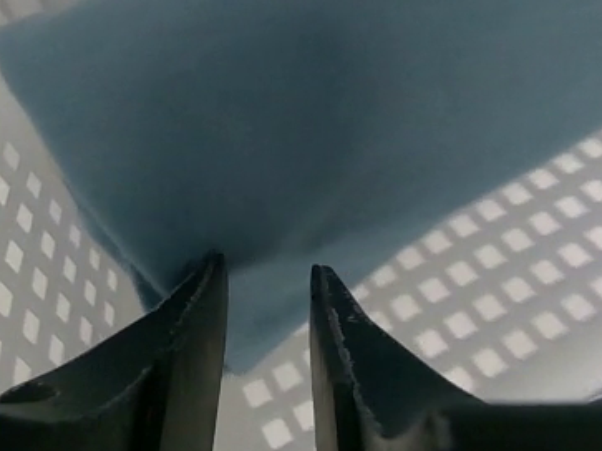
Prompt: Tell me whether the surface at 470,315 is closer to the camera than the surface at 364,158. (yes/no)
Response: no

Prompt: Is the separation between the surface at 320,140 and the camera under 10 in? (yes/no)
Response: yes

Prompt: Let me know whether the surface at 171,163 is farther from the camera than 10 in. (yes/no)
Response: no

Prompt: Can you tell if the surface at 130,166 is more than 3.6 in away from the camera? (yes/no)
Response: yes

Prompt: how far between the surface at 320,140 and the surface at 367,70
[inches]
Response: I get 0.7 in.

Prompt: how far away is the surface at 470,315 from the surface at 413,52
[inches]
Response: It comes to 3.7 in.

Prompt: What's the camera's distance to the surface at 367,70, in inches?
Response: Its depth is about 5.2 in.

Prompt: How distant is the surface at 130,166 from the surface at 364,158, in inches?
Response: Roughly 2.0 in.

